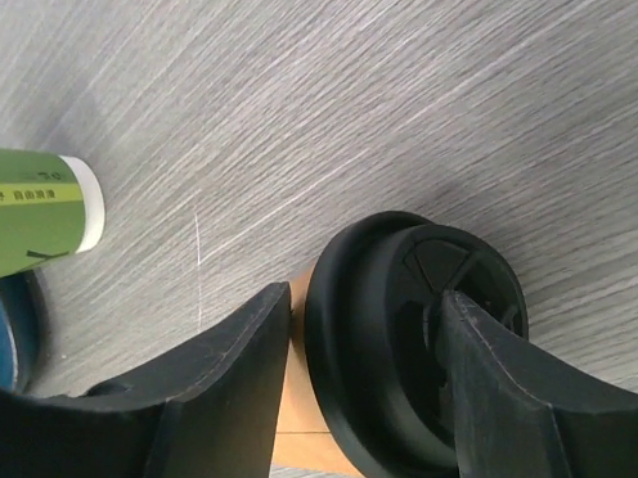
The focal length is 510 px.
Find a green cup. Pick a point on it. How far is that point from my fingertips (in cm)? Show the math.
Where the fingertips would meet: at (364, 301), depth ≈ 14.9 cm
Green cup: at (32, 210), depth ≈ 26.7 cm
Forward = object depth - fingertip depth = 26.7 - 14.9 = 11.8 cm
Right of the fingertips ≈ -18.0 cm
Down from the fingertips ≈ -3.5 cm
Total distance = √(forward² + right² + down²) = √(11.8² + (-18.0)² + (-3.5)²) = 21.8 cm
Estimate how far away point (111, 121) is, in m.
0.292
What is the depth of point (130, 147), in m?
0.287
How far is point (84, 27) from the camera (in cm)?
29.1
